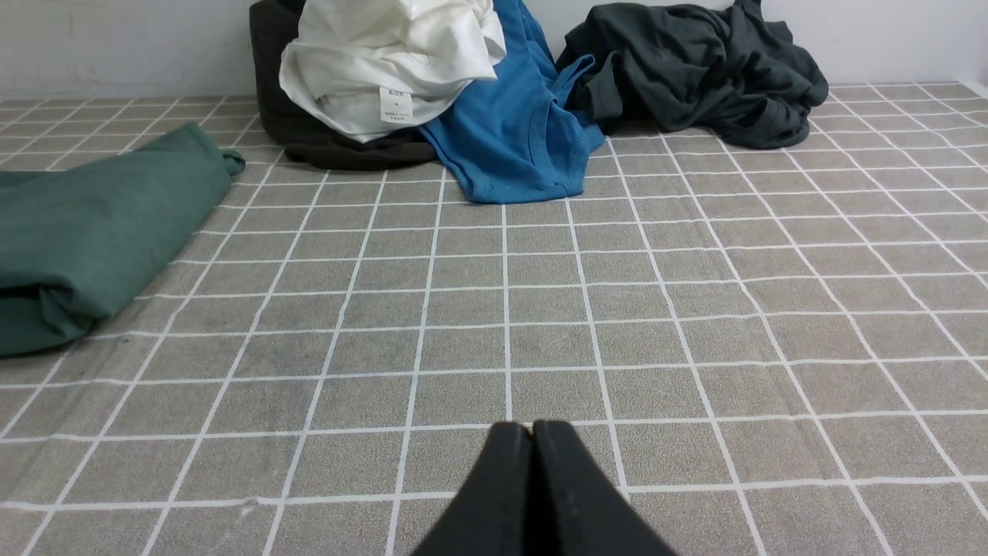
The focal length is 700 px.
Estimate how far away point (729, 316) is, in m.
0.42
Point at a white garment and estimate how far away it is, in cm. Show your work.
Position in the image: (413, 47)
Endpoints: (280, 71), (493, 71)
Span in pixels = 493 - 280 = 213 px
Real span ≈ 18.8 cm
Depth = focal length · real span / span in pixels = 700 · 18.8 / 213 = 61.8 cm
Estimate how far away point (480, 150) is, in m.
0.60
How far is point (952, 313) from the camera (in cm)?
42.0
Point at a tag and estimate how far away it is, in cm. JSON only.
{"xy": [396, 101], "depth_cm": 59.0}
